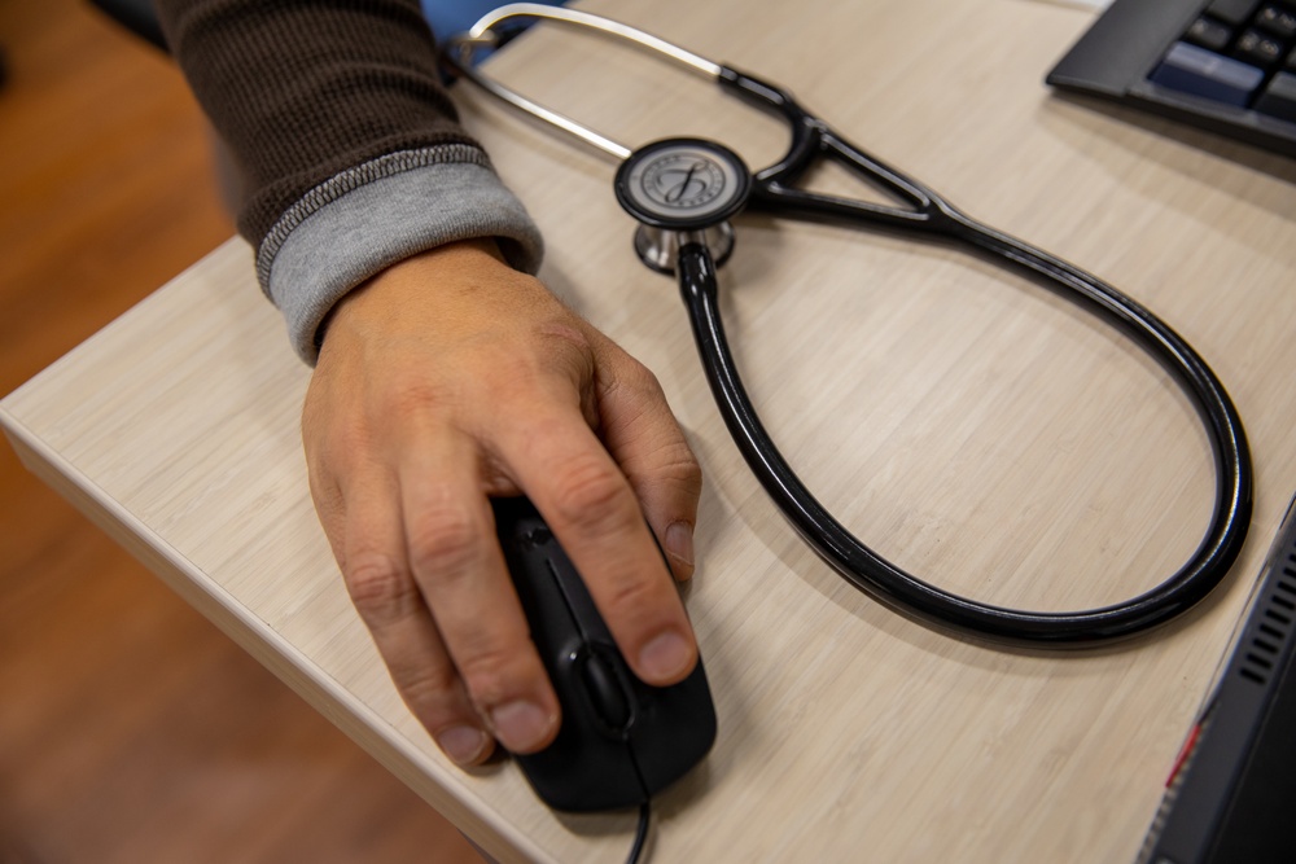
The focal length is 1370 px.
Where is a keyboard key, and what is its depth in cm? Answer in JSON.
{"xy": [1207, 74], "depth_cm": 50.3}
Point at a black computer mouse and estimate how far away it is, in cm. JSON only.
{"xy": [596, 687], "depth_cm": 37.6}
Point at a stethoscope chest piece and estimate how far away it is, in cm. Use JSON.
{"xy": [682, 197], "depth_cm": 48.1}
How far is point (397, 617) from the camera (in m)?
0.39
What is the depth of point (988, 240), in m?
0.48
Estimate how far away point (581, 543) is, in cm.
38.2
